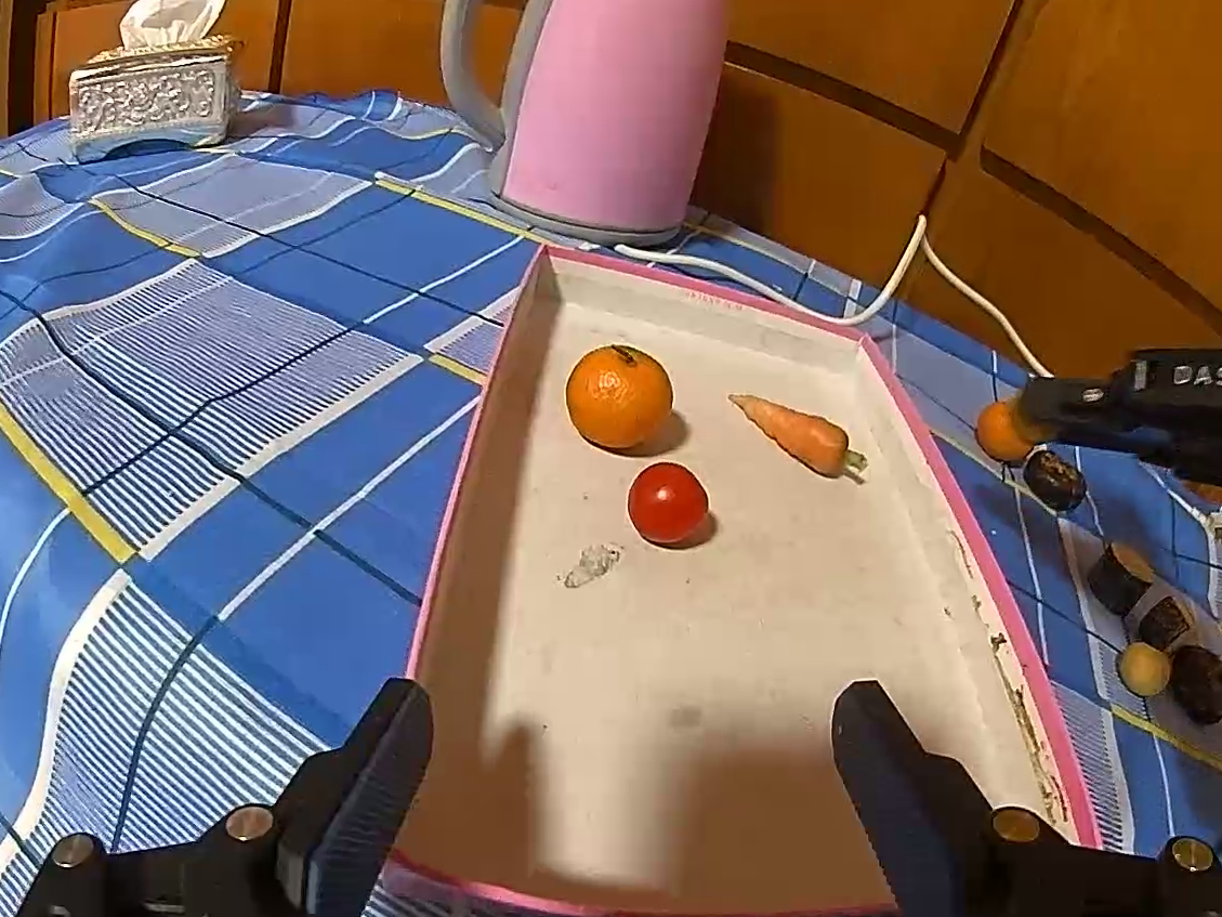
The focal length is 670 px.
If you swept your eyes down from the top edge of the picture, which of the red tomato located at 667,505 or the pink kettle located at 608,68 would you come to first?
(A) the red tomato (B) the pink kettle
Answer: B
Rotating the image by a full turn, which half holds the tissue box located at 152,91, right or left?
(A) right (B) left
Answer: B
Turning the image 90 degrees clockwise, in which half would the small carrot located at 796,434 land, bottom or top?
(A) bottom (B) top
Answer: A
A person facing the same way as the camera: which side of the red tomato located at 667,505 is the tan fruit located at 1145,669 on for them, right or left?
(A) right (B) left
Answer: A
